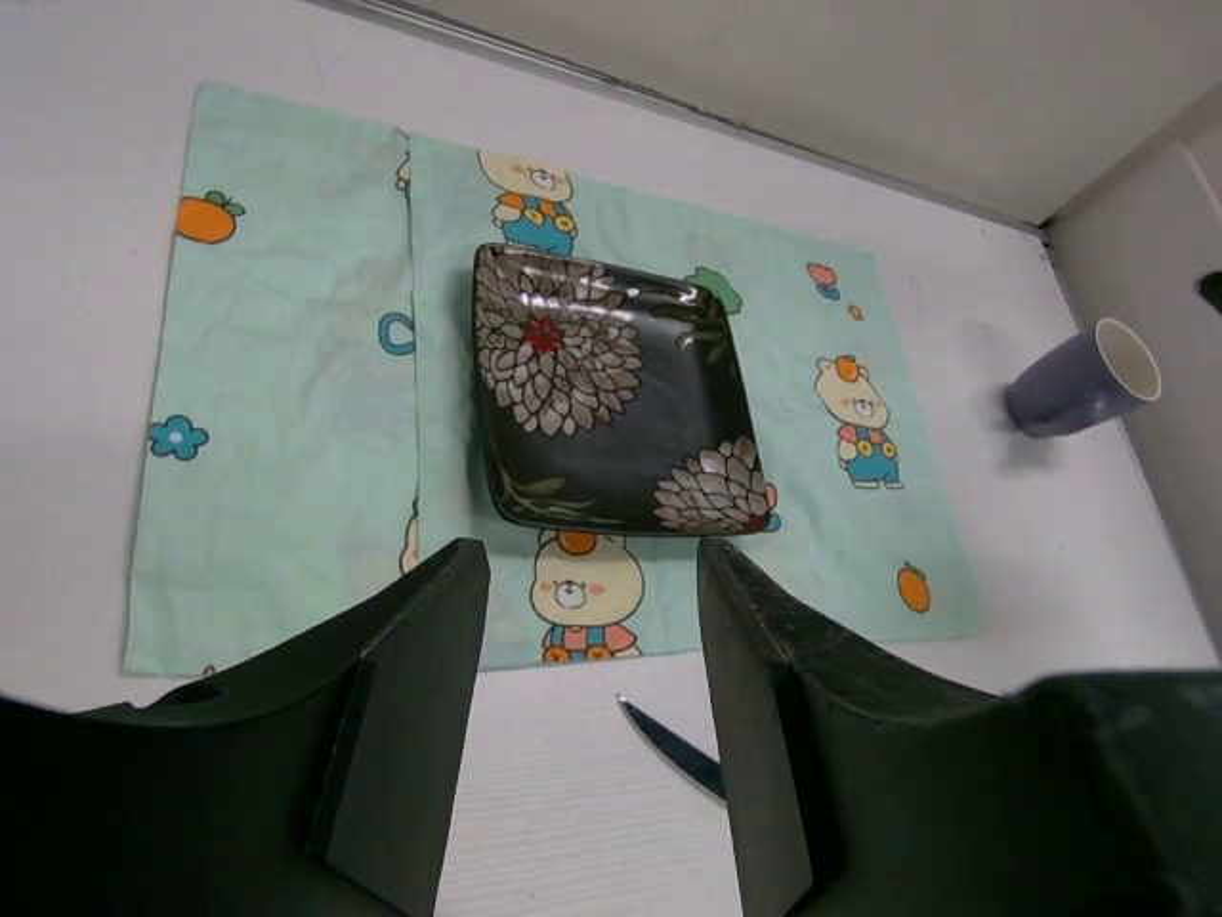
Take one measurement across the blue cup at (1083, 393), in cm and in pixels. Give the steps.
True size: about 7.6 cm
Edges: (1059, 344), (1098, 422)
Size in pixels = sqrt((1098 - 1059)^2 + (422 - 344)^2) = 87 px
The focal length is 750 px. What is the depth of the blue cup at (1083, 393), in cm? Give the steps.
Distance = focal length * true size / size in pixels = 750 * 7.6 / 87 = 65.5 cm
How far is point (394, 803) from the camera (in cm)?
9.0
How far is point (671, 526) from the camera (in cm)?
45.3
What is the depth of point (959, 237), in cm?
79.3
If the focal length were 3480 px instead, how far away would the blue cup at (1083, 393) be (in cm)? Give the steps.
Distance = focal length * true size / size in pixels = 3480 * 7.6 / 87 = 304.0 cm
